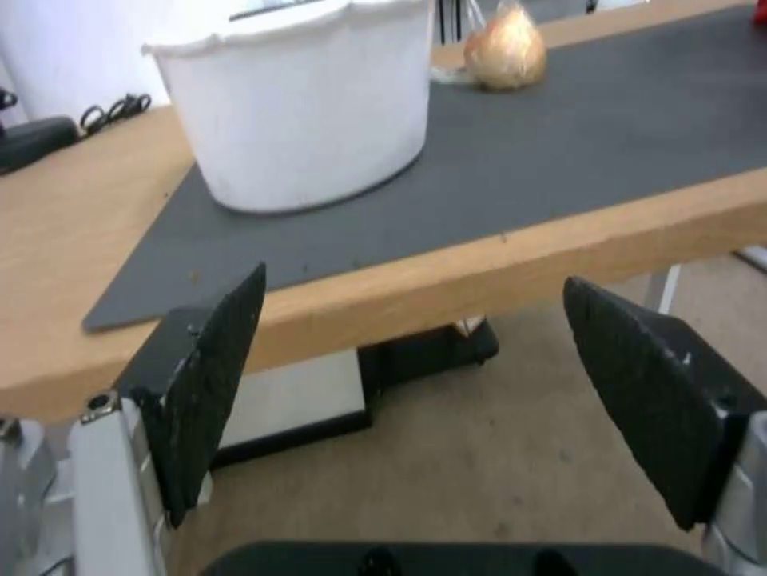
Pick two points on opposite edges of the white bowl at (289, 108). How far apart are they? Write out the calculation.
Actual size ≈ 17.4 cm
Edges: (186, 134), (428, 75)
Apparent size = √((428 − 186)² + (134 − 75)²) = 249 px
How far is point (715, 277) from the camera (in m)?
1.368
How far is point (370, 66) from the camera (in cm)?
23.6
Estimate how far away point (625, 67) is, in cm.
42.3
